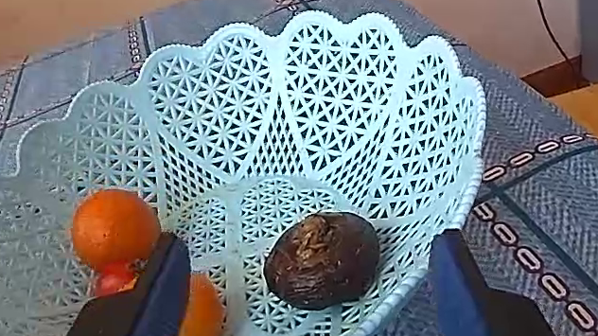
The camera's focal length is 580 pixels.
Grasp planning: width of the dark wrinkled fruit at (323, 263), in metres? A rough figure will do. 0.04 metres
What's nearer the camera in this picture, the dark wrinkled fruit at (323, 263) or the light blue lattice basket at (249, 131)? the dark wrinkled fruit
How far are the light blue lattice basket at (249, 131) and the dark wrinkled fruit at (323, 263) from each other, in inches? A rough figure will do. 5 inches
